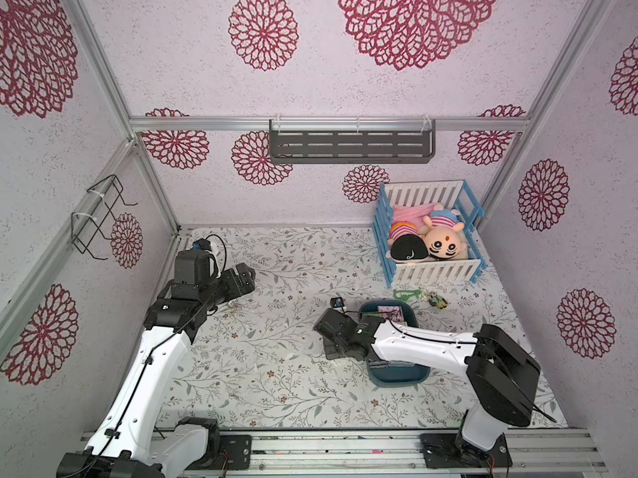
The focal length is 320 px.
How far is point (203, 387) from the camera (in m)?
0.857
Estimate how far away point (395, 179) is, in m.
1.140
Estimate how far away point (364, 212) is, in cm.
124.9
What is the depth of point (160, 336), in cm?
49.3
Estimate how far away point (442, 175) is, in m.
1.129
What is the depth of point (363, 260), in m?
1.143
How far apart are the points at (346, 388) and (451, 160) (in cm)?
81.6
